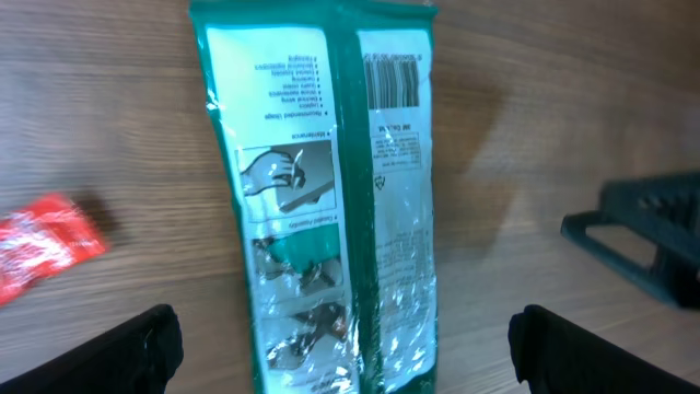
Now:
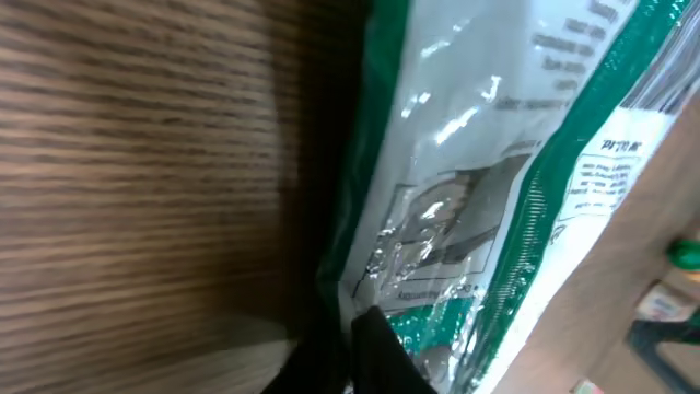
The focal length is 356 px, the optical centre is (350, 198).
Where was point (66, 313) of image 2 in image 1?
[191, 209]
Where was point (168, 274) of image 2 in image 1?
[219, 199]
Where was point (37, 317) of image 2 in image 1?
[185, 210]
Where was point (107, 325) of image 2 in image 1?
[203, 217]
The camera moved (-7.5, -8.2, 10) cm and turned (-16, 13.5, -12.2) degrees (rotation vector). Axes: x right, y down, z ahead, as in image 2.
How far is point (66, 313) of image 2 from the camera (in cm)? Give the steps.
Same point in image 1: (191, 209)
Lens distortion: small
With the camera's turn undone = (191, 209) rotated by (16, -13.5, 12.2) degrees = (78, 50)
Disparity in y = 50 - 313 = -263 px
Pixels from centre = 50 - 198 = -148 px
Depth = (focal length * move down - pixels from centre * move ahead) / disparity = (356 * (-8.2) - (-148) * 10) / (-263) = (-2919.2 - (-1480)) / (-263) = -1439.2 / (-263) = 5.5 cm
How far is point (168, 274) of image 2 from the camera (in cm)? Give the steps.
Same point in image 1: (219, 199)
Lens distortion: small
With the camera's turn undone = (219, 199) rotated by (16, -13.5, 12.2) degrees = (117, 47)
Disparity in y = 47 - 274 = -227 px
Pixels from centre = 47 - 198 = -151 px
Depth = (focal length * move down - pixels from centre * move ahead) / disparity = (356 * (-8.2) - (-151) * 10) / (-227) = (-2919.2 - (-1510)) / (-227) = -1409.2 / (-227) = 6.2 cm
